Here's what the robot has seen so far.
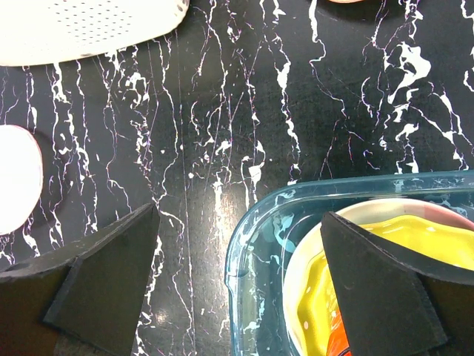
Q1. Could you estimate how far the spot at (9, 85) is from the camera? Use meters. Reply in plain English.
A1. The depth at the spot at (9, 85) is 0.439 meters.

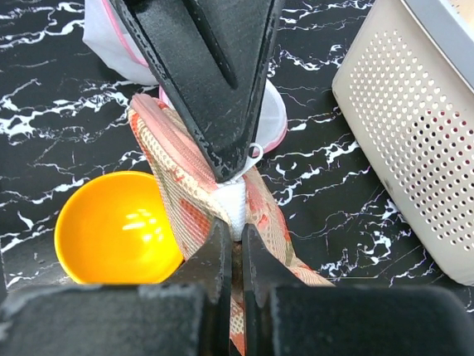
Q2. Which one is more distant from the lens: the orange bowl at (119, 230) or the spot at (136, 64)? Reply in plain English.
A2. When the orange bowl at (119, 230) and the spot at (136, 64) are compared by camera distance, the farther is the spot at (136, 64).

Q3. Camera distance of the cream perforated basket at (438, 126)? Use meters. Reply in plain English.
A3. From the viewpoint of this photo, the cream perforated basket at (438, 126) is 0.319 meters away.

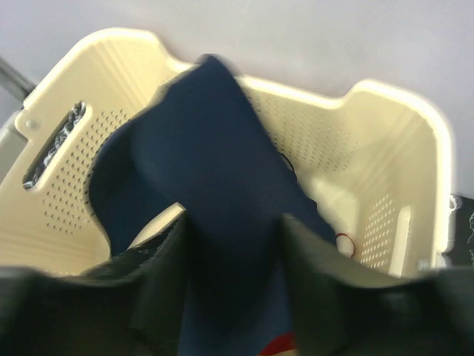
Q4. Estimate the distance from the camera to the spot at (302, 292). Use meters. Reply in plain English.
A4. The spot at (302, 292) is at a depth of 0.101 meters.

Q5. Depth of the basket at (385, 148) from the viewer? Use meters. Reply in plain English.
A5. In camera coordinates, the basket at (385, 148) has a depth of 0.278 meters.

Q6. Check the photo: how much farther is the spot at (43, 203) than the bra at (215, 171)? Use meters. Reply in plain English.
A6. Behind the bra at (215, 171), at a greater camera distance, sits the spot at (43, 203), by 0.175 meters.

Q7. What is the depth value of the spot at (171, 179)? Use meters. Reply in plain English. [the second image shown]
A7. The depth of the spot at (171, 179) is 0.149 meters.

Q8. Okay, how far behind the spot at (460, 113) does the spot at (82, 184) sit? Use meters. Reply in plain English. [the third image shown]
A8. The depth of the spot at (82, 184) exceeds that of the spot at (460, 113) by 0.084 meters.

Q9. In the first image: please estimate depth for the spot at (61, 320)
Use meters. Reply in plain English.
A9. The distance between the lens and the spot at (61, 320) is 0.070 meters.

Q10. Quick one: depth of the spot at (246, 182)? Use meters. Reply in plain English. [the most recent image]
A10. As far as I can tell, the spot at (246, 182) is 0.143 meters from the camera.

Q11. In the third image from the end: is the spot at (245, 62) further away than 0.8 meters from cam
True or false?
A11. False.

